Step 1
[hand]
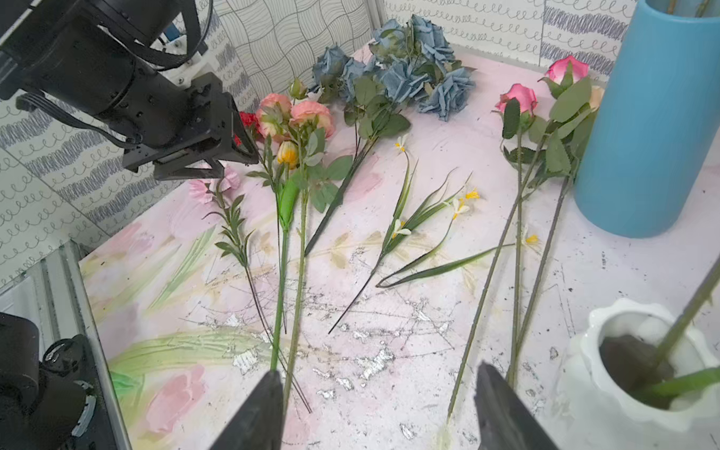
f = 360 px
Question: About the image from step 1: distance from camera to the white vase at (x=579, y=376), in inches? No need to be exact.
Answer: 7 in

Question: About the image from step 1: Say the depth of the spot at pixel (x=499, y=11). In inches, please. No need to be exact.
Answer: 23 in

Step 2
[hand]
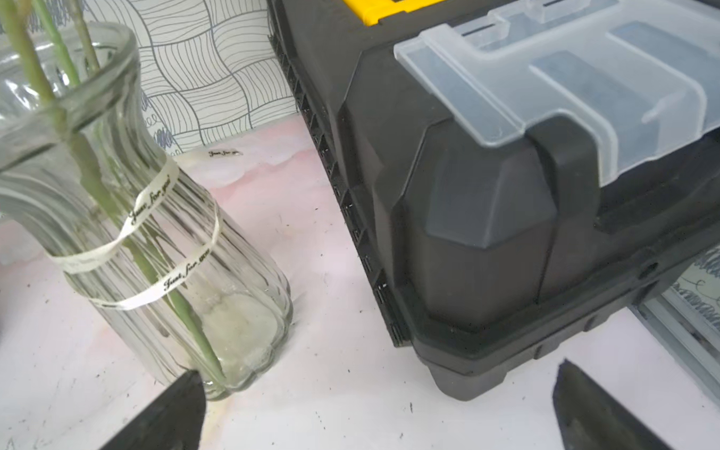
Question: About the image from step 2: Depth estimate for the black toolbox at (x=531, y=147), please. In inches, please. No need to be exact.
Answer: 4 in

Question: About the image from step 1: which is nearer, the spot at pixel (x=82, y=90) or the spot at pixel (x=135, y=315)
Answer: The spot at pixel (x=82, y=90)

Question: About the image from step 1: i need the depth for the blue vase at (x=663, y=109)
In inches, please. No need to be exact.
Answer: 10 in

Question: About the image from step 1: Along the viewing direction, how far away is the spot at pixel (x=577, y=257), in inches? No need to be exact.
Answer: 15 in

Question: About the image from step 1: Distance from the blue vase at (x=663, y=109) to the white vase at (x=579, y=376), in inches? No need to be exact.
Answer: 8 in

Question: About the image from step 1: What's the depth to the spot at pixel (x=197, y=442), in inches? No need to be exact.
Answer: 15 in

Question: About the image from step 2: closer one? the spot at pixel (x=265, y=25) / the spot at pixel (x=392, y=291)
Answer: The spot at pixel (x=392, y=291)

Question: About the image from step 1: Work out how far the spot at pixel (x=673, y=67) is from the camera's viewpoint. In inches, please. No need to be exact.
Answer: 9 in

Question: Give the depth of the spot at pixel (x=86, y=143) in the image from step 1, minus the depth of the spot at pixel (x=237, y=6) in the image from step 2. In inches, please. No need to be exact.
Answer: 7 in

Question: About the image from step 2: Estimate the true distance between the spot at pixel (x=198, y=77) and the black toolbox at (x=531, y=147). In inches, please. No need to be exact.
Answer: 17 in

